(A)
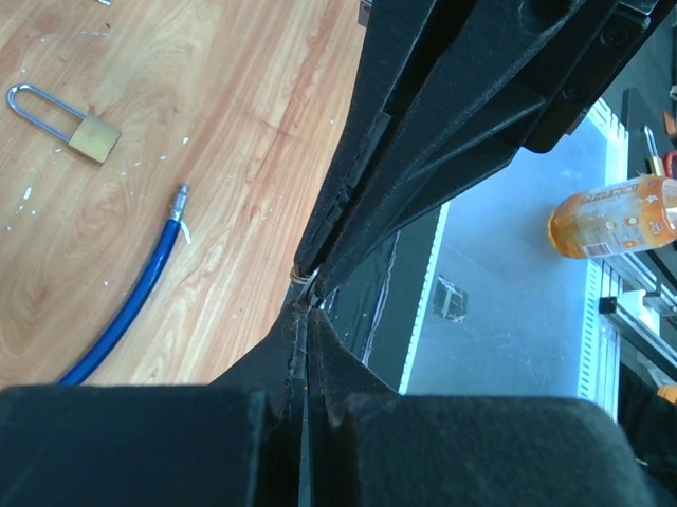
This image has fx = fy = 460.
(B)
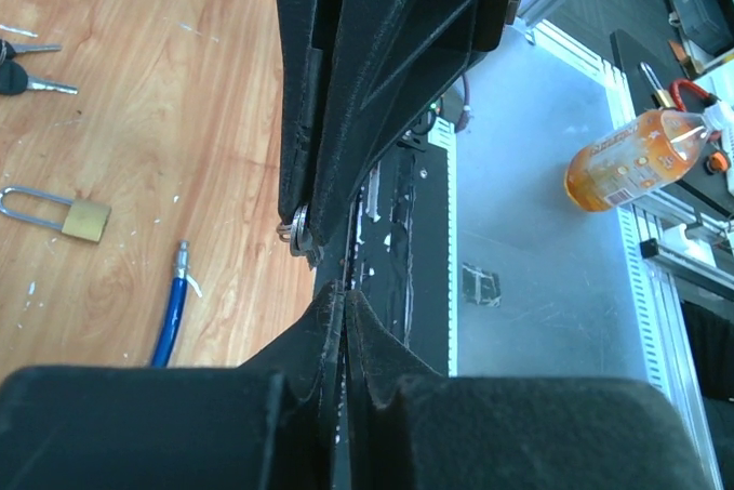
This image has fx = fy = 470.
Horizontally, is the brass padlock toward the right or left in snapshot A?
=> left
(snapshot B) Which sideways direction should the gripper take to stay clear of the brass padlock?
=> right
